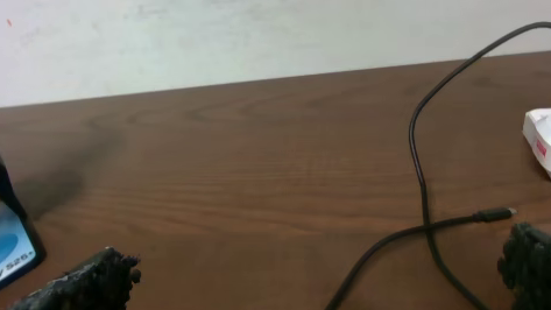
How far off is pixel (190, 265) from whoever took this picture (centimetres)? 33.2 centimeters
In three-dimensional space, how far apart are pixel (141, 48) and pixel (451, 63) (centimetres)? 51.5 centimeters
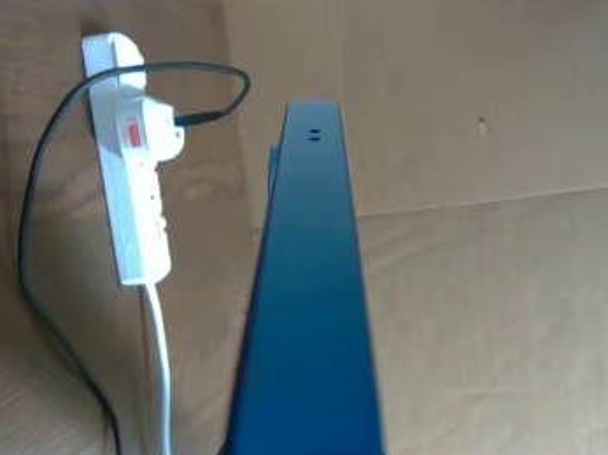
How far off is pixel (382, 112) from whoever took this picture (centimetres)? 83.9 centimeters
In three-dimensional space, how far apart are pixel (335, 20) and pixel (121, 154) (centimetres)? 49.4 centimeters
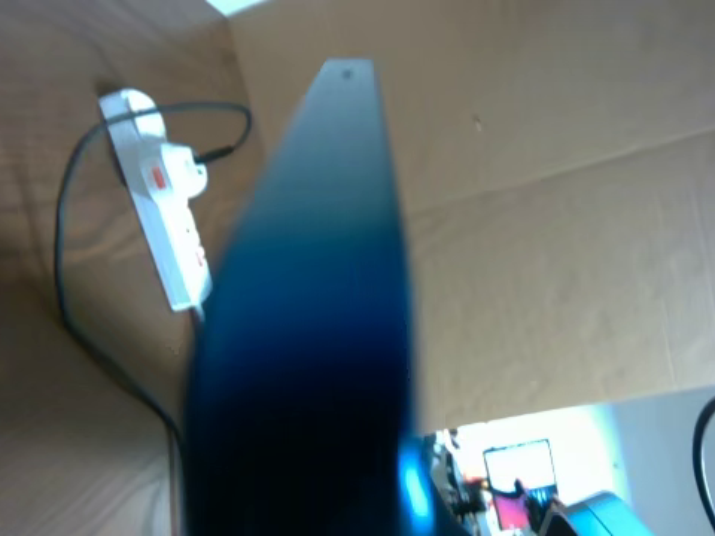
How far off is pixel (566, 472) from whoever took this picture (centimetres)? 289.3 centimeters
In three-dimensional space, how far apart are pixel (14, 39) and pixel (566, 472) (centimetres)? 327.3 centimeters
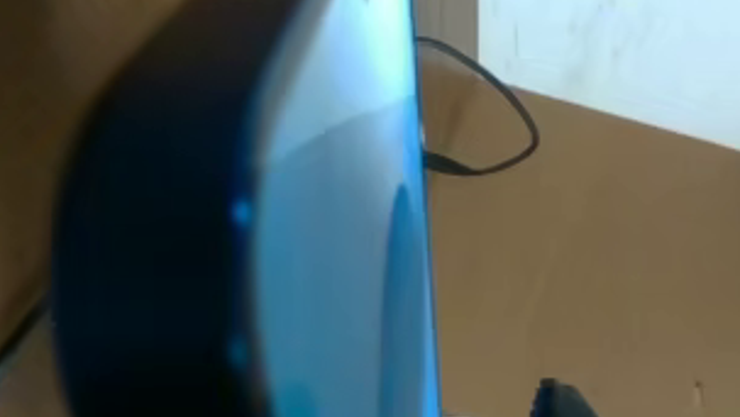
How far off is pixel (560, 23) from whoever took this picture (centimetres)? 82.9 centimeters
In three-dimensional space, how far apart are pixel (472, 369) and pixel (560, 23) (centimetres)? 39.7 centimeters
